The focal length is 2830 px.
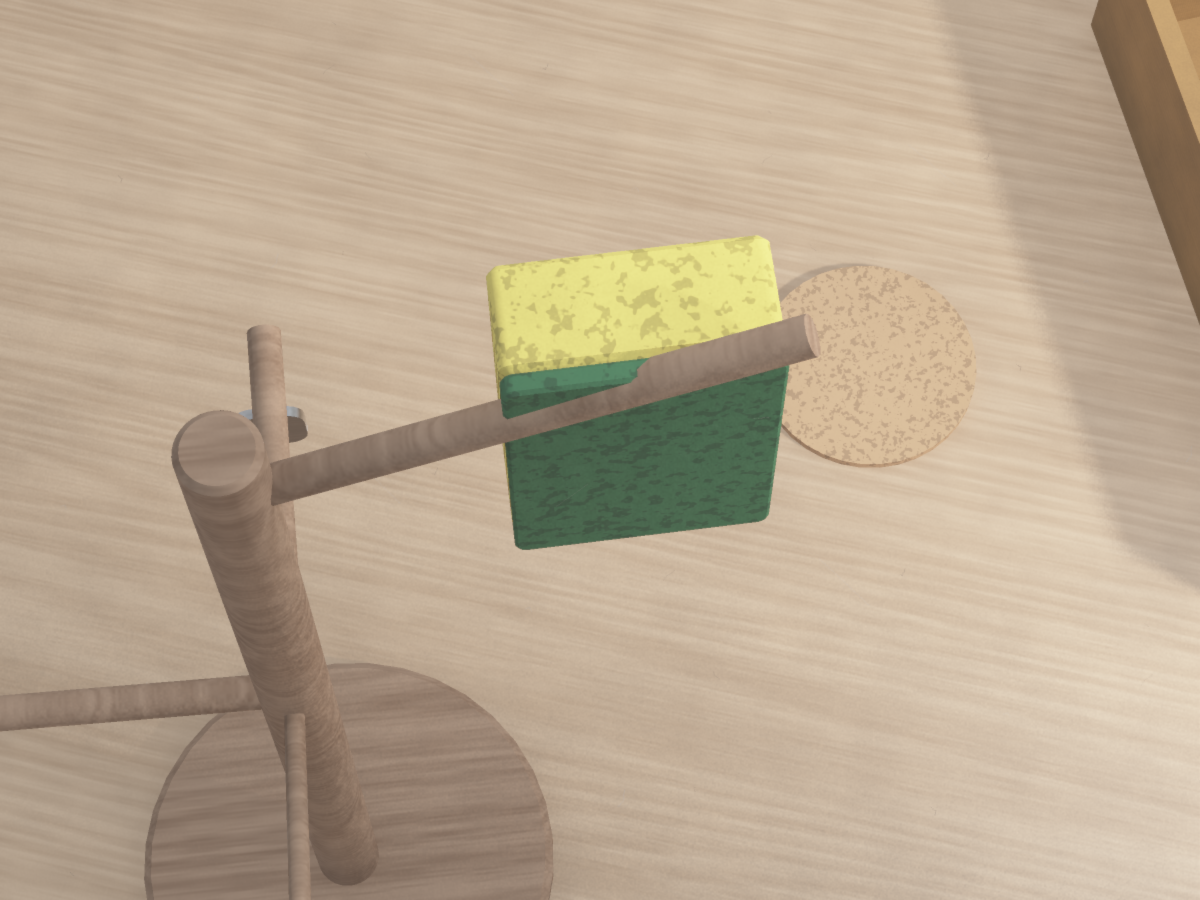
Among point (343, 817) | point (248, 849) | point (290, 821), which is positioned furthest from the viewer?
point (248, 849)

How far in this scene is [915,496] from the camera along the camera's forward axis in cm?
115.1

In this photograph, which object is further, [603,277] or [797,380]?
[797,380]

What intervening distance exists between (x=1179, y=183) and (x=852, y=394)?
0.160 metres

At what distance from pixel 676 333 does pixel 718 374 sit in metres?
0.017

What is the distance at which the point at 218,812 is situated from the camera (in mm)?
1086

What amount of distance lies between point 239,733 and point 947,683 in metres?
0.279

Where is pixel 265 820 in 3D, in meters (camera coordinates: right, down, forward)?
(-0.128, 0.142, 1.084)

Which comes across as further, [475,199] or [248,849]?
[475,199]

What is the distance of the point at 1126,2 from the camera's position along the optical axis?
1.179 m

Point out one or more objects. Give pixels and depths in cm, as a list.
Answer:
- sponge (603,347): 69.1 cm

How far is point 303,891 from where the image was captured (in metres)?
0.821

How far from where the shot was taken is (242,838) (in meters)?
1.082

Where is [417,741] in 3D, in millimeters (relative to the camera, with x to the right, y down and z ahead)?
(-71, 113, 1096)

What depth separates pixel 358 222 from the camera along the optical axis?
3.929 ft

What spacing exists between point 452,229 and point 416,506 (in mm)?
126

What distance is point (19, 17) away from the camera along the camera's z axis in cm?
123.5

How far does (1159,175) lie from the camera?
3.897 ft
